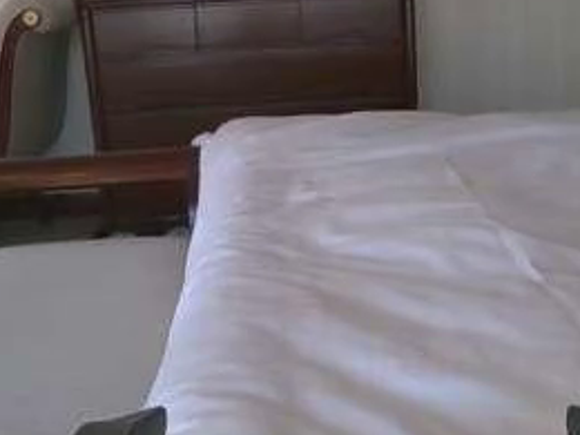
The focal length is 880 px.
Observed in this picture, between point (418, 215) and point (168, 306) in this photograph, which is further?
point (168, 306)

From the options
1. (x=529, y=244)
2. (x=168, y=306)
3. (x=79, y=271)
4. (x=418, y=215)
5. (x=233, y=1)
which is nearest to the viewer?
(x=529, y=244)

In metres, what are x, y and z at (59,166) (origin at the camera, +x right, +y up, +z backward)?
(-0.427, 0.095, -1.648)

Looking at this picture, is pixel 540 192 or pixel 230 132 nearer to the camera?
pixel 540 192

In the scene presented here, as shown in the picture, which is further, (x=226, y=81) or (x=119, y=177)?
(x=226, y=81)

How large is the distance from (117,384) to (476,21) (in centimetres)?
286.7

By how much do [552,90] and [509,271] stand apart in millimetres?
3032

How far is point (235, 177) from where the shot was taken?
1290 mm

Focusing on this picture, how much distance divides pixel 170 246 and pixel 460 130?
53.9cm

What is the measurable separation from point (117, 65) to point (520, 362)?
2.673 metres

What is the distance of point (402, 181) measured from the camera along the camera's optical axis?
1089 millimetres

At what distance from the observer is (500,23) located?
353.1 cm

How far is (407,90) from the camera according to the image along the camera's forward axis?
10.187ft

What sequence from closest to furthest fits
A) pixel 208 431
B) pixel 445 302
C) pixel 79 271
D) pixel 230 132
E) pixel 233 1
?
pixel 208 431, pixel 445 302, pixel 79 271, pixel 230 132, pixel 233 1

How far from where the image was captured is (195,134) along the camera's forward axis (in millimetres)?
3133

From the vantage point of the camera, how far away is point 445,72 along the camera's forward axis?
357.8cm

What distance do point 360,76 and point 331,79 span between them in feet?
0.336

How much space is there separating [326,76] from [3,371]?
2.188 m

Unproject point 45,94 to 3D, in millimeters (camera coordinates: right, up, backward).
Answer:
(-869, 437, -3170)

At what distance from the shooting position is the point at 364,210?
0.997 meters

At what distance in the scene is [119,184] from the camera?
64.84 inches

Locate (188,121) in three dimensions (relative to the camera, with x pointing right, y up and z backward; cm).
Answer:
(-35.4, 33.7, -311.6)

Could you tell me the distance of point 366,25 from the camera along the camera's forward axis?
120.07 inches
